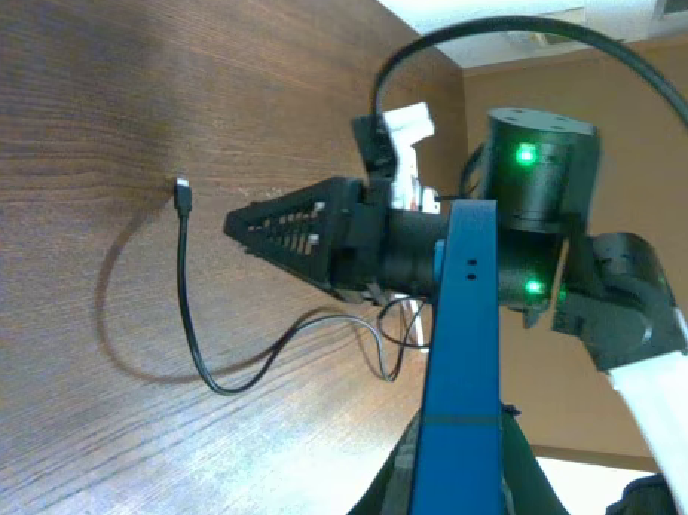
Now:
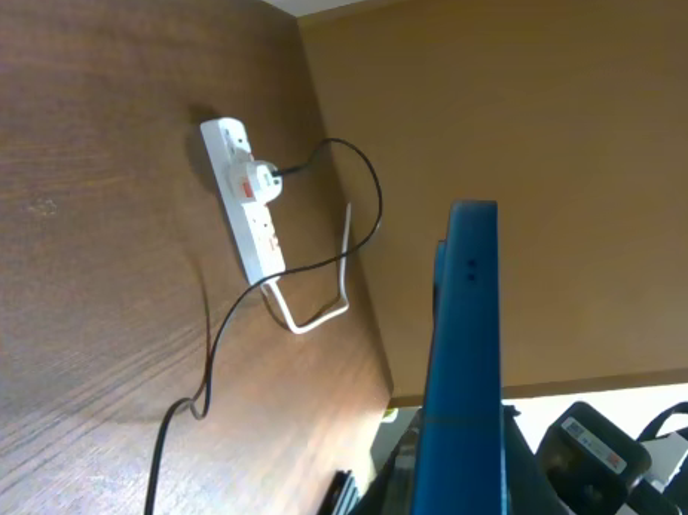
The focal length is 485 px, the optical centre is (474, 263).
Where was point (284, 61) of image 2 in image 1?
[450, 105]
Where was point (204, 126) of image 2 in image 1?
hidden
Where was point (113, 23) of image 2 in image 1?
[344, 56]
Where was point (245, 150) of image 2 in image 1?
[415, 176]
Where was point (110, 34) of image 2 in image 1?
[340, 65]
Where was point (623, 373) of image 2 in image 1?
out of view
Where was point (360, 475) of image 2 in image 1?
hidden
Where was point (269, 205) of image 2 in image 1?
hidden
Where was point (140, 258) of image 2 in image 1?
hidden
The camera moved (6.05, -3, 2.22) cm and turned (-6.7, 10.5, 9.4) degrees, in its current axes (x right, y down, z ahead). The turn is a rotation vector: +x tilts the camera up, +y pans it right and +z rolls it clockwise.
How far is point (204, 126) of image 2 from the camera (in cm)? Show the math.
Same point in image 1: hidden, so can't triangulate
Depth ~ 56.0 cm
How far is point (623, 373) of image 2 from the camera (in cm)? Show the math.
Same point in image 1: out of view, so can't triangulate
Depth ~ 101.5 cm
